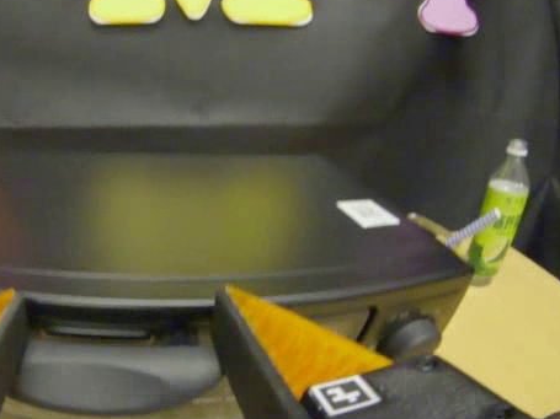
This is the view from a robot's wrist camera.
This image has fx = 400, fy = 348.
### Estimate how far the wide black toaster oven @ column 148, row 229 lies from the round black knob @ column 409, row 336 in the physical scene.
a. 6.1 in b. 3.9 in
a

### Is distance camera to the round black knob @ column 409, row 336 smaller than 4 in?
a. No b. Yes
a

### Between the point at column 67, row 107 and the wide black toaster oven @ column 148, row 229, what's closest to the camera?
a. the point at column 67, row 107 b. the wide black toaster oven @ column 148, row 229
b

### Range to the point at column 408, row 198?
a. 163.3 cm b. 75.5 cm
b

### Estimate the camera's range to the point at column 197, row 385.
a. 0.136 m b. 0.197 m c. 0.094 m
a

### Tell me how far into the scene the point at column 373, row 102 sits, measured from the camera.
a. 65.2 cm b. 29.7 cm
a

